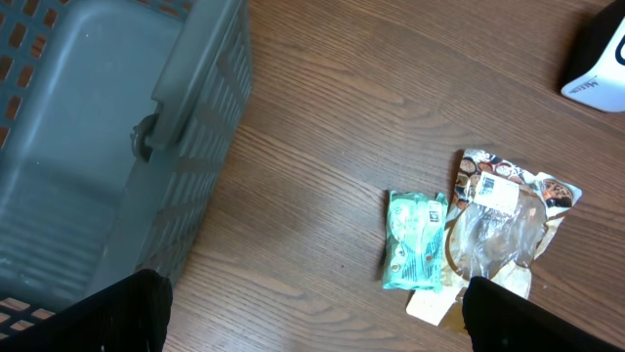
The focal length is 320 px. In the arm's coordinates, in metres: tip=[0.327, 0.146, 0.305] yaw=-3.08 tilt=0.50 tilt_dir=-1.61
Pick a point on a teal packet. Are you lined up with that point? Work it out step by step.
Teal packet: pixel (417, 211)
Where the gripper would land: (298, 213)
Offset right in the image ~ 0.146 m
Offset up in the image ~ 0.005 m
Image right, in the arm's axes = (cos(yaw), sin(yaw)) = (cos(-3.08), sin(-3.08)) = (-0.998, -0.062)
Image up, in the arm's axes = (-sin(yaw), cos(yaw)) = (0.062, -0.998)
Move = offset right * image right + offset up * image up = 0.146 * (-0.998, -0.062) + 0.005 * (0.062, -0.998) = (-0.145, -0.014) m
New position = tip + move = (0.327, 0.146) + (-0.145, -0.014) = (0.182, 0.132) m
Length of the move = sqrt((-0.145)**2 + (-0.014)**2) = 0.146 m
Lined up (within 0.02 m)? 0.146 >= 0.02, so no
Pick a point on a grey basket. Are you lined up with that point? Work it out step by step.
Grey basket: pixel (111, 62)
Where the gripper would land: (298, 213)
Offset right in the image ~ -0.229 m
Offset up in the image ~ 0.181 m
Image right, in the arm's axes = (cos(yaw), sin(yaw)) = (cos(-3.08), sin(-3.08)) = (-0.998, -0.062)
Image up, in the arm's axes = (-sin(yaw), cos(yaw)) = (0.062, -0.998)
Move = offset right * image right + offset up * image up = -0.229 * (-0.998, -0.062) + 0.181 * (0.062, -0.998) = (0.240, -0.166) m
New position = tip + move = (0.327, 0.146) + (0.240, -0.166) = (0.567, -0.020) m
Length of the move = sqrt(0.240**2 + (-0.166)**2) = 0.292 m
Lined up (within 0.02 m)? 0.292 >= 0.02, so no
